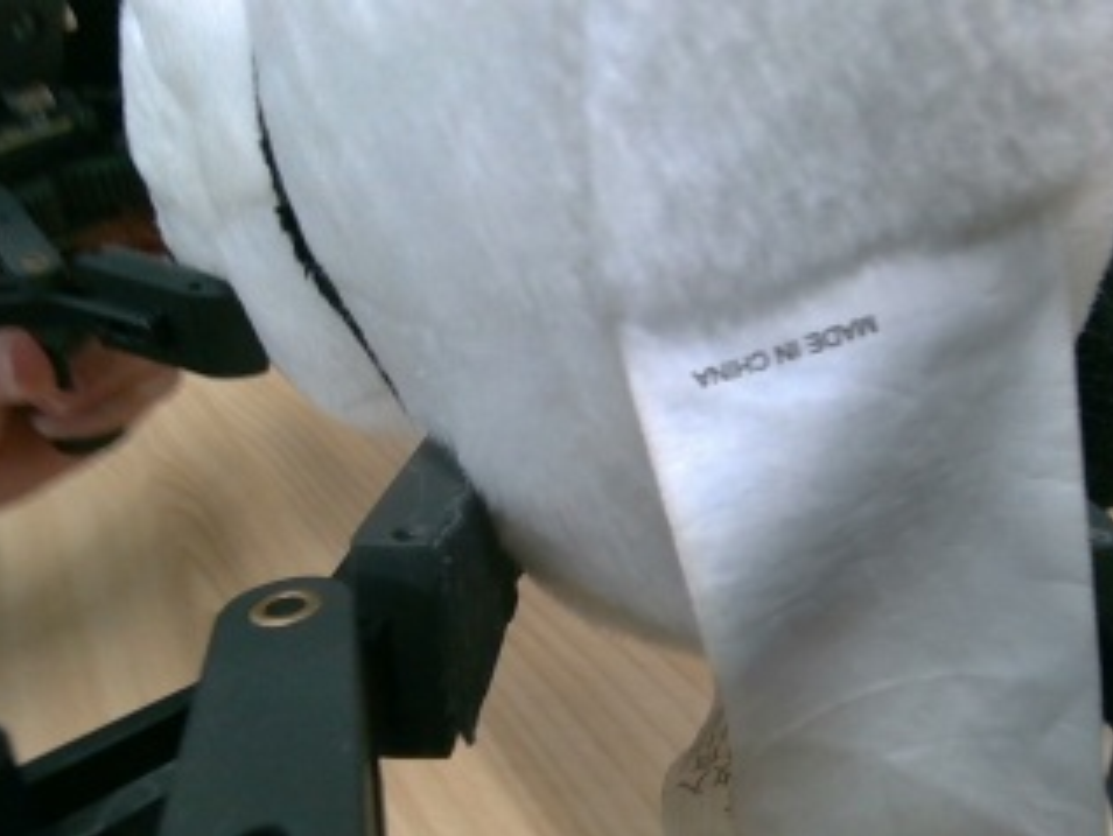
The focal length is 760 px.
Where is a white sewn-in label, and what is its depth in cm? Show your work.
Pixel: (855, 411)
Edges: (699, 610), (1082, 527)
Size in pixels = sqrt((1082 - 699)^2 + (610 - 527)^2) = 392 px
True size ≈ 3.2 cm
Depth = focal length * true size / size in pixels = 760 * 3.2 / 392 = 6.2 cm
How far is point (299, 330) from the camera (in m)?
0.149
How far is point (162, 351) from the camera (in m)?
0.167
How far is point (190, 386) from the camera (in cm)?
42.0
